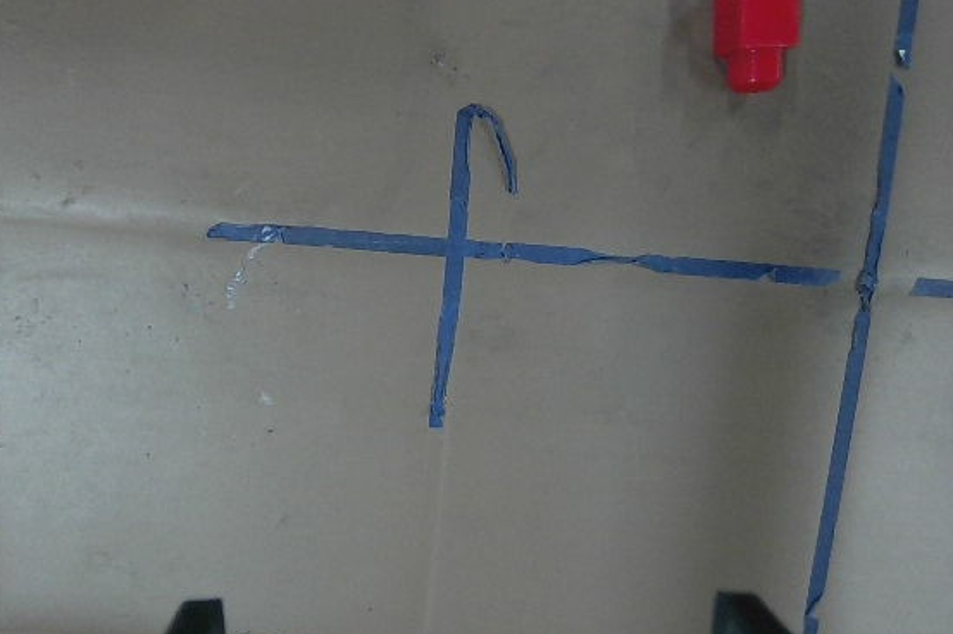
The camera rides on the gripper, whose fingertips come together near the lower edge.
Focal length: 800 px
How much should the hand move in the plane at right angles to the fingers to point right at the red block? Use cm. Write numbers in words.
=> right by sixteen centimetres and up by nineteen centimetres
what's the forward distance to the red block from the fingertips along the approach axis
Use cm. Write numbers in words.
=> twenty-six centimetres
